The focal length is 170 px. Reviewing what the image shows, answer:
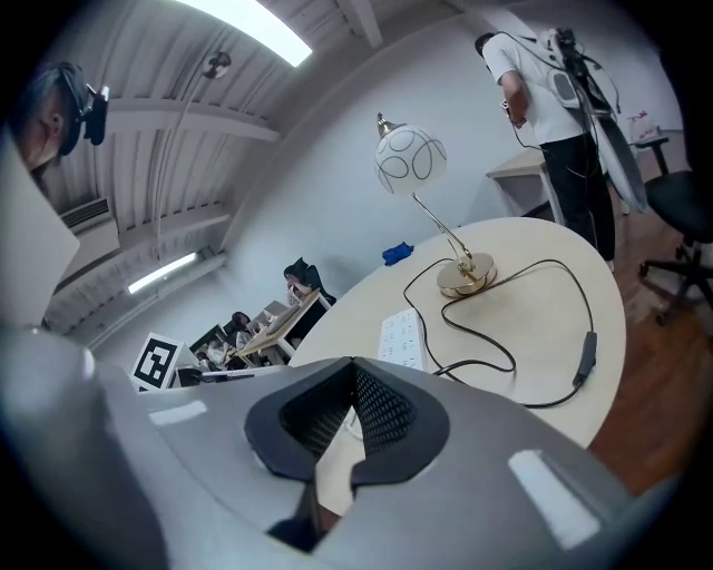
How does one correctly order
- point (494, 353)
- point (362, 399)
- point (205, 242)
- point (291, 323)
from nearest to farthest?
point (362, 399) → point (494, 353) → point (291, 323) → point (205, 242)

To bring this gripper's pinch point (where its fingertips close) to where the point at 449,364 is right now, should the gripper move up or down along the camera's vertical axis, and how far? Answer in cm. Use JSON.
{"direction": "down", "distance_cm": 7.8}

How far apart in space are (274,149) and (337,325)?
225.4 centimetres

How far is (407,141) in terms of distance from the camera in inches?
7.56

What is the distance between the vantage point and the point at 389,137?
20.3 centimetres

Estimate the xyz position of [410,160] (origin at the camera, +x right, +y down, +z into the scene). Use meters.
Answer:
(0.075, -0.169, 0.203)

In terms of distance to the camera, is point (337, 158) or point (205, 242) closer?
point (337, 158)

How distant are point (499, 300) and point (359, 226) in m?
1.744

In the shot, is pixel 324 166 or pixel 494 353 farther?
pixel 324 166

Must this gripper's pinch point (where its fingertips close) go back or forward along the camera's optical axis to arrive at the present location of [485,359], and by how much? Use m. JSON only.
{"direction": "forward", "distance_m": 0.086}

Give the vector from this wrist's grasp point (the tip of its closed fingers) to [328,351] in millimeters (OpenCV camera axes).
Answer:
(-85, 171, 391)

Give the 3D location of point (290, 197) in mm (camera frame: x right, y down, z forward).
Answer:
(-843, -1031, 1902)

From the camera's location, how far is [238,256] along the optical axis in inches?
100.98

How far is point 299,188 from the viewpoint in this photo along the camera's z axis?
1825 millimetres

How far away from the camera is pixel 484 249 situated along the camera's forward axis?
0.412m

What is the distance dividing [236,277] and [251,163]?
203.1 centimetres

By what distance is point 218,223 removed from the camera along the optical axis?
7.583 ft

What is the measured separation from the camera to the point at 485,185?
129.8cm

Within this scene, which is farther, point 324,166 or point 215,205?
point 215,205

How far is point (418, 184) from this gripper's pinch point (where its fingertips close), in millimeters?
249

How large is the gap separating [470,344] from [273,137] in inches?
96.65

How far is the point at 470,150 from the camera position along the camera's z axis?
3.929ft

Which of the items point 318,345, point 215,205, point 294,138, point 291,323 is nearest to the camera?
point 318,345

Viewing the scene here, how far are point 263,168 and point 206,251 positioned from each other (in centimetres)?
207.6

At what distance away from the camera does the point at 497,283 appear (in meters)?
0.289

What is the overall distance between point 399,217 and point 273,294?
2.302 meters

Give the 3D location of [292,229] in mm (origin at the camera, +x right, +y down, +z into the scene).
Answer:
(-861, -662, 2095)
